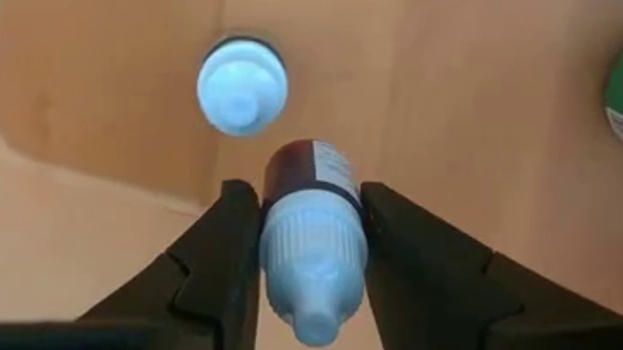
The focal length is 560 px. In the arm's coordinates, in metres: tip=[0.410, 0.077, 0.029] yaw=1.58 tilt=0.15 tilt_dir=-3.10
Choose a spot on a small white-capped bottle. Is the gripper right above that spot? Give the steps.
Small white-capped bottle: pixel (309, 244)
Where the gripper would land: (309, 200)
Error right in the image ≈ -0.002 m
Error up in the image ≈ 0.003 m
Image right, in the arm's axes = (cos(yaw), sin(yaw)) = (cos(1.58), sin(1.58)) = (-0.009, 1.000)
Image up, in the arm's axes = (-sin(yaw), cos(yaw)) = (-1.000, -0.009)
Move = error right × image right + error up × image up = -0.002 × (-0.009, 1.000) + 0.003 × (-1.000, -0.009) = (-0.003, -0.002) m
New position = tip + move = (0.410, 0.077) + (-0.003, -0.002) = (0.407, 0.075) m
Distance to move = √((-0.003)² + (-0.002)²) = 0.004 m
Lined up (within 0.02 m)? 0.004 < 0.02, so yes
